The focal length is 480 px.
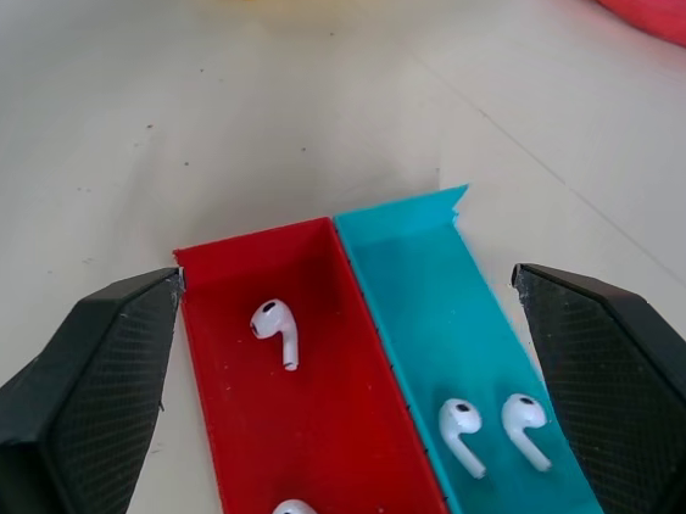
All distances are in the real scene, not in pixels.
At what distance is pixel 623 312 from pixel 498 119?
29.2cm

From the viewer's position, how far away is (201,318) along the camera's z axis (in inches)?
8.76

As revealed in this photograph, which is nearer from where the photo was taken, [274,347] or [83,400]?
[83,400]

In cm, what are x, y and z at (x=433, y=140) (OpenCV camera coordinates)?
(5.8, -7.6, 31.6)

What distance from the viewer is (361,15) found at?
0.375 metres

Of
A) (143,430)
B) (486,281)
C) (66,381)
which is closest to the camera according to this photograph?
(66,381)

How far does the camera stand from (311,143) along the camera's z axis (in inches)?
11.80

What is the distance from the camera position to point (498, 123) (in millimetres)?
336

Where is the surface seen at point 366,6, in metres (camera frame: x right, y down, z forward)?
(0.018, -0.200, 0.381)

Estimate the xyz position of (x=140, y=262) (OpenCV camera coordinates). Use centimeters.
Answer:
(-10.4, 0.3, 24.4)

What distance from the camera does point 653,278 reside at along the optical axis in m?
0.284

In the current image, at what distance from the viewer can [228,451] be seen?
0.196 meters

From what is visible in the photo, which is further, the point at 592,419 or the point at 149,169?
the point at 149,169

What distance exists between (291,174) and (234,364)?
0.121 meters

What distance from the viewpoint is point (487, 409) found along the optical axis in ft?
0.704

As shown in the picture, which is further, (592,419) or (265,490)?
(265,490)

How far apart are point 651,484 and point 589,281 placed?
3.3 centimetres

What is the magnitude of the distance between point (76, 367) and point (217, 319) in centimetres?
16.4

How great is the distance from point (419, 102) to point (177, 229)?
0.185m

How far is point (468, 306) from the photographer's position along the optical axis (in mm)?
240

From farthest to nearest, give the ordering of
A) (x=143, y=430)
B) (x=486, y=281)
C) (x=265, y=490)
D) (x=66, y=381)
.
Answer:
(x=486, y=281)
(x=265, y=490)
(x=143, y=430)
(x=66, y=381)

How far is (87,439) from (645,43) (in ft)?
1.637

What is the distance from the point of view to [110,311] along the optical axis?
0.234 ft
